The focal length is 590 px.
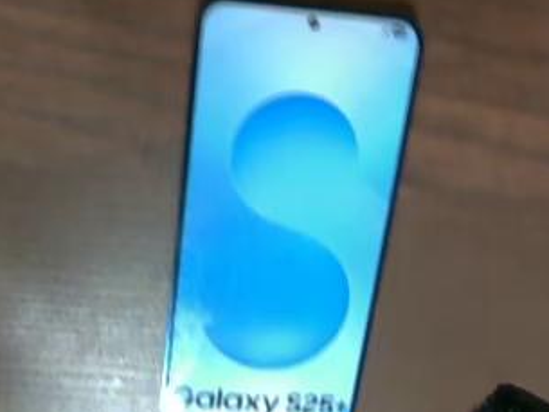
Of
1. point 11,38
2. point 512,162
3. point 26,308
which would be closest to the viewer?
point 11,38

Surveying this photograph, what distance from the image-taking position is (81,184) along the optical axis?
0.198m

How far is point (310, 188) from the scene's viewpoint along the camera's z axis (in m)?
0.203

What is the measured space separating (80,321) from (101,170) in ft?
0.191

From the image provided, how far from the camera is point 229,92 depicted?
0.623ft

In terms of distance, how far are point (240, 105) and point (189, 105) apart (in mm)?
17

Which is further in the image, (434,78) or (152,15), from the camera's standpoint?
(434,78)

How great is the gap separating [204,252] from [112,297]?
0.040 meters

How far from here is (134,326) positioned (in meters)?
0.215

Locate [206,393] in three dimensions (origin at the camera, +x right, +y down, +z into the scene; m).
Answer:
(-0.026, 0.070, 0.217)

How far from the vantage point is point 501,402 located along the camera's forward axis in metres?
0.097

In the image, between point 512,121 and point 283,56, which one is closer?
point 283,56

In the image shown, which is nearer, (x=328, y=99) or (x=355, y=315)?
(x=328, y=99)

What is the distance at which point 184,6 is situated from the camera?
189 millimetres

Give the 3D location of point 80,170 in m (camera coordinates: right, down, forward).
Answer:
(-0.067, -0.013, 0.196)

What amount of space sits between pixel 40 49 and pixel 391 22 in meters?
0.114

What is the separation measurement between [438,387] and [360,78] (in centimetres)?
13.1

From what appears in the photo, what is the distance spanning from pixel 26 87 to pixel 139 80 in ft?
0.124

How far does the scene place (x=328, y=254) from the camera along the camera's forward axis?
21.0cm

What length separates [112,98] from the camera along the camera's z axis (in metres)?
0.192

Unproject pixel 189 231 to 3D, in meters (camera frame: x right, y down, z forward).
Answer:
(-0.029, 0.009, 0.199)

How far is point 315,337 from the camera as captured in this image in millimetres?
218

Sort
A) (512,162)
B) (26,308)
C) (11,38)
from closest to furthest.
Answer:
1. (11,38)
2. (26,308)
3. (512,162)
